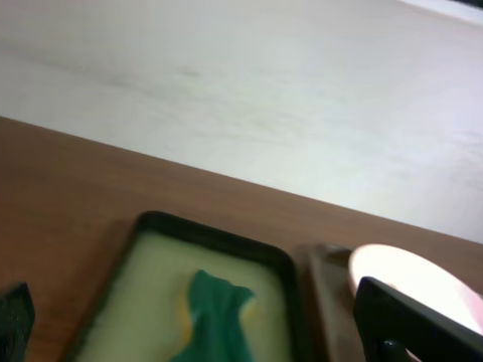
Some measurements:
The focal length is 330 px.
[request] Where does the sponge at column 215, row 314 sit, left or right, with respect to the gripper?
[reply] right
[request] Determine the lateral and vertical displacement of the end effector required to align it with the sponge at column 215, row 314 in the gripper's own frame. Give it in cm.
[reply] right: 1.8 / down: 16.4
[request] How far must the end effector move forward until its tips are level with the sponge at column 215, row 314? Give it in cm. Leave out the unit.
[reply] 14.0
